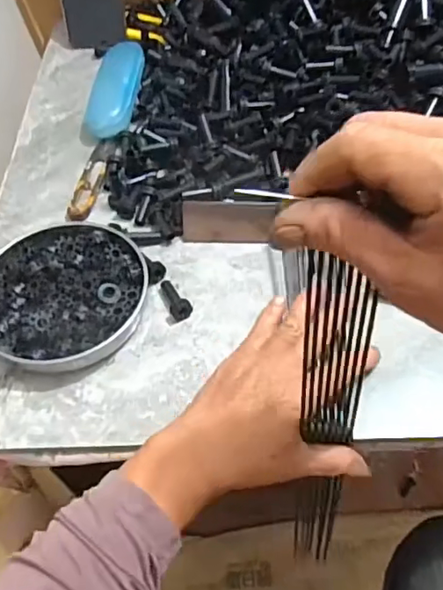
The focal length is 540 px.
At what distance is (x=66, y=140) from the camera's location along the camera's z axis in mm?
595

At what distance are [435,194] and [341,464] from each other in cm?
25.7

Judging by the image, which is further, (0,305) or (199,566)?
(199,566)

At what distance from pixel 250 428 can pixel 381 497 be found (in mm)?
889

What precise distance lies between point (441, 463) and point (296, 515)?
12.98 inches

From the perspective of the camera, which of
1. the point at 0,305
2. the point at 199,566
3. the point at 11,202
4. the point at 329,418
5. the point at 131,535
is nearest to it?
the point at 131,535

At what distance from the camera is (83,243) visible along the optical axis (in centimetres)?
47.4

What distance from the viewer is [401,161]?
0.17m

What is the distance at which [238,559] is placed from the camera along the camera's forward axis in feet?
3.46

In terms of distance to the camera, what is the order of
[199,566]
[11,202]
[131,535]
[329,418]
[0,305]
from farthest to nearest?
[199,566] → [11,202] → [0,305] → [329,418] → [131,535]

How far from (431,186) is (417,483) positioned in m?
1.11

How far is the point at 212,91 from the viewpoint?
578 millimetres

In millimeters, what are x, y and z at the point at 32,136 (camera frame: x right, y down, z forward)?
(-216, -181, 602)

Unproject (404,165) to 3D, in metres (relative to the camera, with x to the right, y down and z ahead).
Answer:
(0.059, -0.042, 0.173)

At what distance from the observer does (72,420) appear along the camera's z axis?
40.6cm

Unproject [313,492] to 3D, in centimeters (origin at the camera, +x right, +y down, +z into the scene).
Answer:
(18.2, 39.1, 109.2)

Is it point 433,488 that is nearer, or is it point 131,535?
point 131,535

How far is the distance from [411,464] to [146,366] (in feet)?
2.95

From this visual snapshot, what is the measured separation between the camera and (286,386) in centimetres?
36.6

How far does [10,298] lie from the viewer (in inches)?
17.58

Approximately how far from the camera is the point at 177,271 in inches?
18.86

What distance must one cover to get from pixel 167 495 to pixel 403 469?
0.94m

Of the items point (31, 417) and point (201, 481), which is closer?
point (201, 481)
